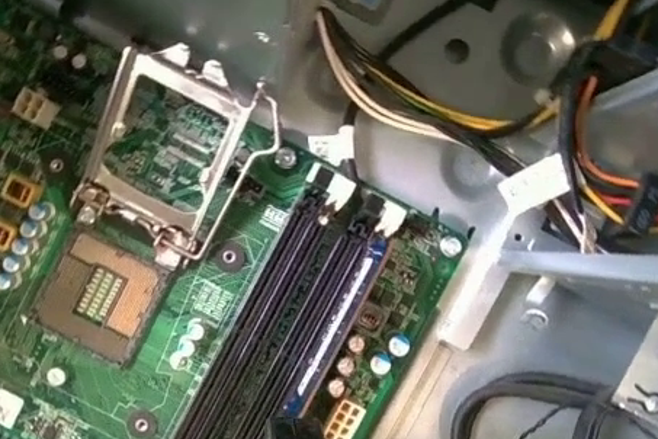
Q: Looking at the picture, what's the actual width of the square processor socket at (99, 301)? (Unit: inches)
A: Best guess: 1.6 inches.
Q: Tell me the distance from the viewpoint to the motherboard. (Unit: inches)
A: Looks like 8.6 inches.
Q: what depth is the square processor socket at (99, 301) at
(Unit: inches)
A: Looks like 8.7 inches.
